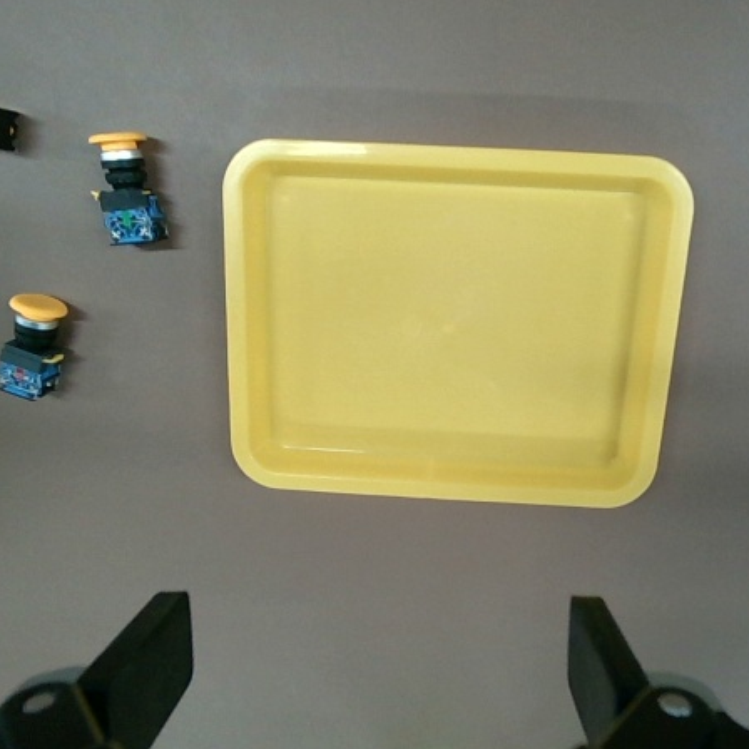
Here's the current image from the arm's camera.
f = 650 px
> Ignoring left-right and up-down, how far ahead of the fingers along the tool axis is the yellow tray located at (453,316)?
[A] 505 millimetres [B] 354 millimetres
[B]
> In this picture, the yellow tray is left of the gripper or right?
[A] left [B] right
[B]
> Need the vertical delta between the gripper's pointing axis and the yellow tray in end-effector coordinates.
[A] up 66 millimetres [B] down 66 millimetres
[A]
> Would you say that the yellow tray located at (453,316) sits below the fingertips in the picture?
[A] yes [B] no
[B]
